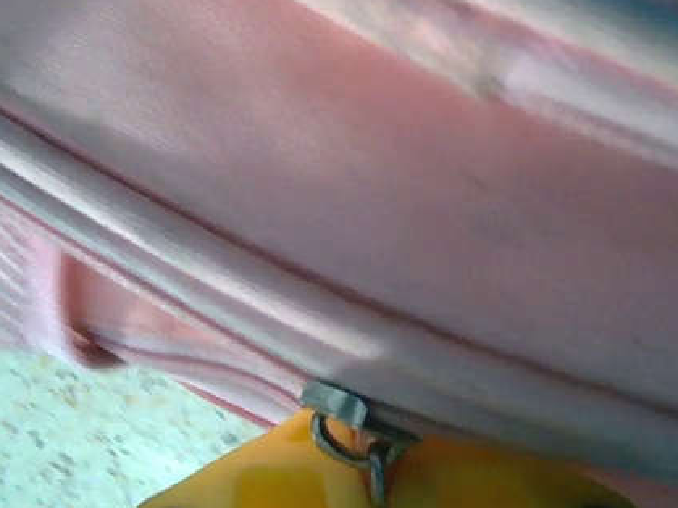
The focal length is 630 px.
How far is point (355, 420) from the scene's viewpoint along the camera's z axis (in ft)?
0.24

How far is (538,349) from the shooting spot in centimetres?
7.1

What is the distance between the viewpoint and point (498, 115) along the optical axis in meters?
0.07

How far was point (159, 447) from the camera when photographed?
7.53 inches

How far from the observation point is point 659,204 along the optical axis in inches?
2.60

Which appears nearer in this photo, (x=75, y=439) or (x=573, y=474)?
(x=573, y=474)

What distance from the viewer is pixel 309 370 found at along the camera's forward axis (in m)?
0.08

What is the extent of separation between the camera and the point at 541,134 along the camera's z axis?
6.7 cm

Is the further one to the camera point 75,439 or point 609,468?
point 75,439

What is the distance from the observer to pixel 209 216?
0.08 m

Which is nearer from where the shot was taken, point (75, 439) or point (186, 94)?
point (186, 94)

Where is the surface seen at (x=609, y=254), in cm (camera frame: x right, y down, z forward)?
(3.0, 0.0, 6.8)

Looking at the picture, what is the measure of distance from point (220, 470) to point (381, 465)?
19 mm

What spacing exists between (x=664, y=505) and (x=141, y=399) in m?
0.15

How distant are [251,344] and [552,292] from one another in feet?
0.12

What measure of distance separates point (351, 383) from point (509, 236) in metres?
0.03

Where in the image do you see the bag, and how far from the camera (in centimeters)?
(420, 186), 7.1 centimeters

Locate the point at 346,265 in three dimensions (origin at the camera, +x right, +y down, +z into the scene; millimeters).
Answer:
(1, 1, 74)
